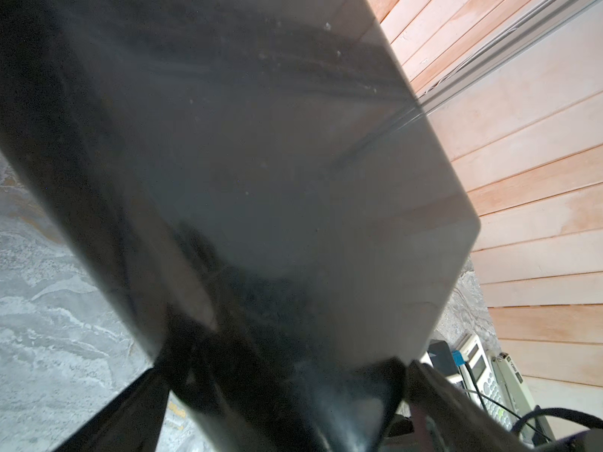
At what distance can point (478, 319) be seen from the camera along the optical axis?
507 mm

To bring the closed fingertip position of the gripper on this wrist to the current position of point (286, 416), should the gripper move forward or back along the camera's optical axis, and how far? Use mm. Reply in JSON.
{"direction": "back", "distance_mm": 17}

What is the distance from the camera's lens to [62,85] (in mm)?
70

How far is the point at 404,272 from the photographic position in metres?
0.126

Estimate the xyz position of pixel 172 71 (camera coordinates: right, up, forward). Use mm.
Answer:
(-46, 52, 88)

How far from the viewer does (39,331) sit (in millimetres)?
164

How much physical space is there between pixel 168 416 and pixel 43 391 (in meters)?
0.086

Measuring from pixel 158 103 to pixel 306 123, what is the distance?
0.062 metres

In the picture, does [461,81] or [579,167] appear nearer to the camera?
[579,167]

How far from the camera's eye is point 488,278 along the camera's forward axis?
1.891 feet

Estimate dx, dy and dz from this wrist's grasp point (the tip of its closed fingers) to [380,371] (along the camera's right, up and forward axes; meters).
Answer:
(0.036, 0.000, 0.004)

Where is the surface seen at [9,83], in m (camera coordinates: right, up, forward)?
(-0.082, 0.038, 0.067)

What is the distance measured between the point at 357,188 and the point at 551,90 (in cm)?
55.6

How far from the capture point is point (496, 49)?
1.577ft

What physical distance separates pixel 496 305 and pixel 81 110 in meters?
0.725

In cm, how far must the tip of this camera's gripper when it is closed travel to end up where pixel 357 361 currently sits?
2.7

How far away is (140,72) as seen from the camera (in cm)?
8.1

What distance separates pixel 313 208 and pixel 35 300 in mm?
210

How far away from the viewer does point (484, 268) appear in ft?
1.896

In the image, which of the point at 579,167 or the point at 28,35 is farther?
the point at 579,167

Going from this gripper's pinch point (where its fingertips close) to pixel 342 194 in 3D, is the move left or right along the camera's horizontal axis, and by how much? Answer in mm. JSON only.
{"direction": "right", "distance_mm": 24}

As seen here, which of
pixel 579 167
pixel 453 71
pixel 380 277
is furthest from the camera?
pixel 453 71

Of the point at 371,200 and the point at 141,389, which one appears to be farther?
the point at 371,200

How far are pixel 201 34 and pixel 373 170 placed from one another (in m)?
0.097

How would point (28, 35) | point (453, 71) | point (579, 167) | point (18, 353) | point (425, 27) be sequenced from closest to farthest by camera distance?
1. point (28, 35)
2. point (18, 353)
3. point (425, 27)
4. point (579, 167)
5. point (453, 71)

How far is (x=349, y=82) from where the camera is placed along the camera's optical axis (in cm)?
14.8

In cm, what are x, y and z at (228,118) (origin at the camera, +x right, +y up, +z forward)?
(-2.8, 3.8, 9.6)
